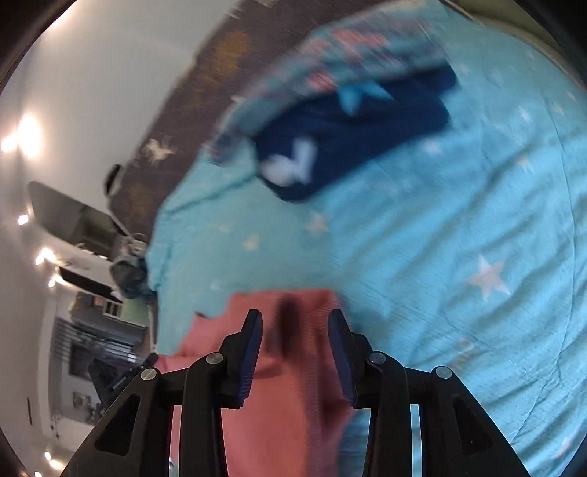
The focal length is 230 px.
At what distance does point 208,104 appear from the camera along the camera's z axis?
2.131 feet

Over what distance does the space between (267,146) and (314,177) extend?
0.165 ft

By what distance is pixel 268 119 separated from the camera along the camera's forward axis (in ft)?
0.45

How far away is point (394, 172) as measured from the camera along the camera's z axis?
0.17m

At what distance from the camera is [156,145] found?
0.85 metres

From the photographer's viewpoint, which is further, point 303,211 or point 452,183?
point 303,211

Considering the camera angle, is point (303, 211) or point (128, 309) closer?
point (303, 211)

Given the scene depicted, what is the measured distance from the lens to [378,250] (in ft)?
0.51

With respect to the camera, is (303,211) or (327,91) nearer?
(327,91)

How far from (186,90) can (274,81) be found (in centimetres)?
92.6

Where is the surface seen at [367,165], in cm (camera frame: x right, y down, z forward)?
(6.5, -8.5, 18.9)

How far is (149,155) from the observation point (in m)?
0.89

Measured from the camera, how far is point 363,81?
0.347 feet

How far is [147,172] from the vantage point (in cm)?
93.3

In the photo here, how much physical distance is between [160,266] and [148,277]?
0.24 metres

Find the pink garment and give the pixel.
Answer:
(272, 396)

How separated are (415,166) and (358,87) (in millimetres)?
80

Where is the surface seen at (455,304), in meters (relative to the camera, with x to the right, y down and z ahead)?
(0.092, 0.027, 0.105)
